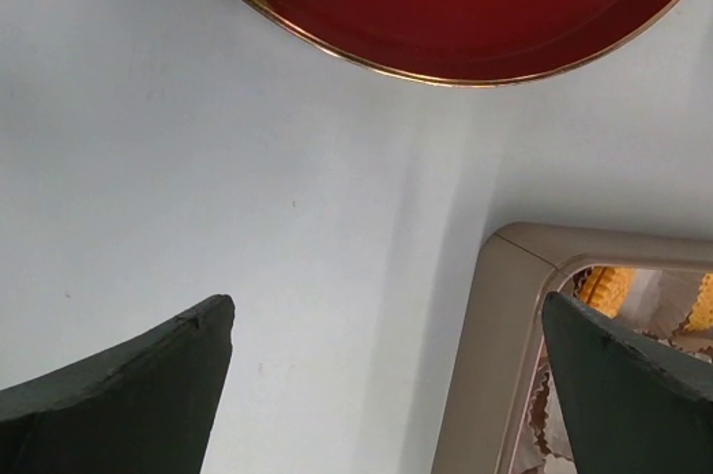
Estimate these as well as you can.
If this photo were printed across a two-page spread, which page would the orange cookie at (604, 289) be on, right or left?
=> right
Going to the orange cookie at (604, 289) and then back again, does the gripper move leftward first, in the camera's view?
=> no
